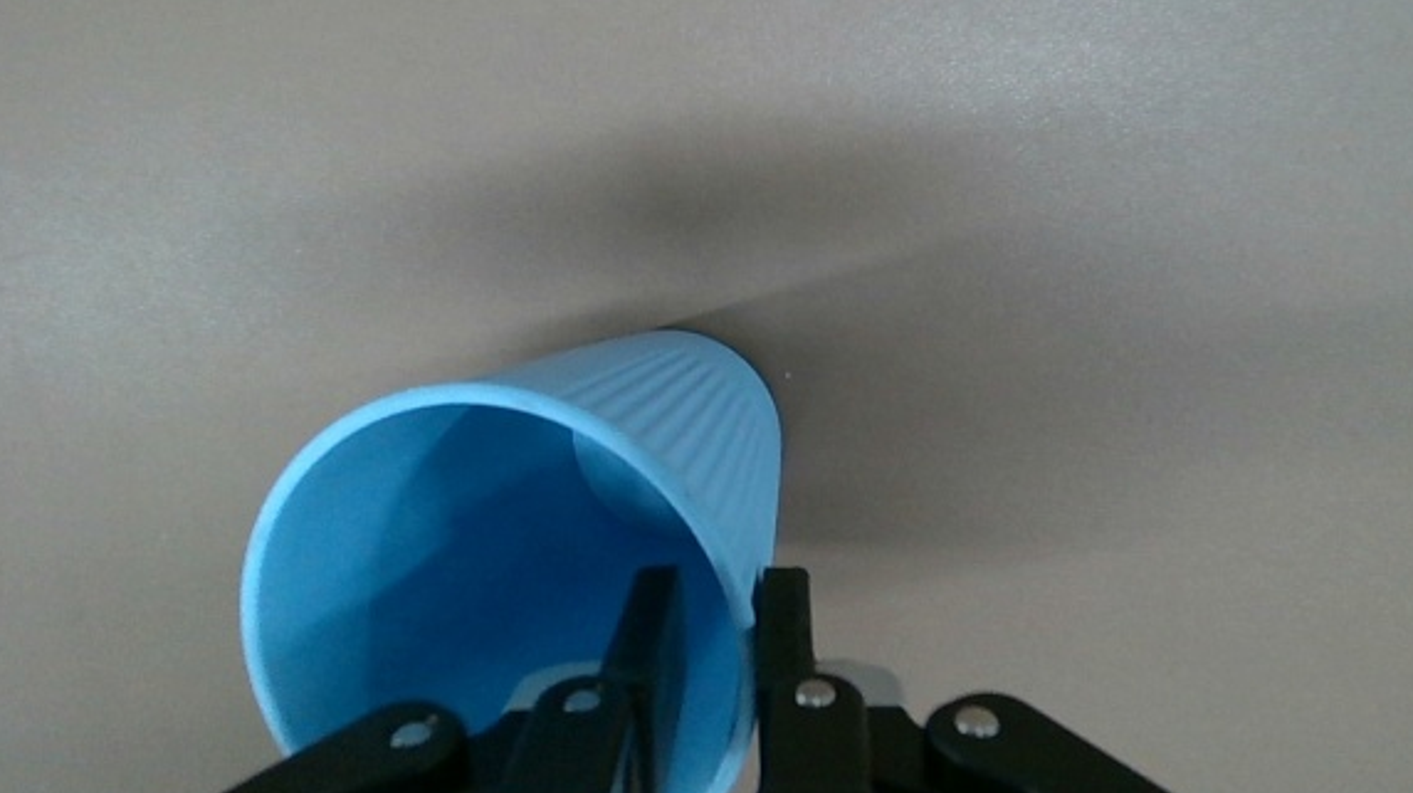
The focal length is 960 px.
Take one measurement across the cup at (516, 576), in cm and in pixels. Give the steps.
Actual size ≈ 7.6 cm
Edges: (249, 543), (752, 606)
Size in the image = √((752 − 249)² + (606 − 543)²) = 507 px
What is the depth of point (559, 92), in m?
0.237
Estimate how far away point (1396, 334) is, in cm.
22.3
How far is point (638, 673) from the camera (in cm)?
12.7
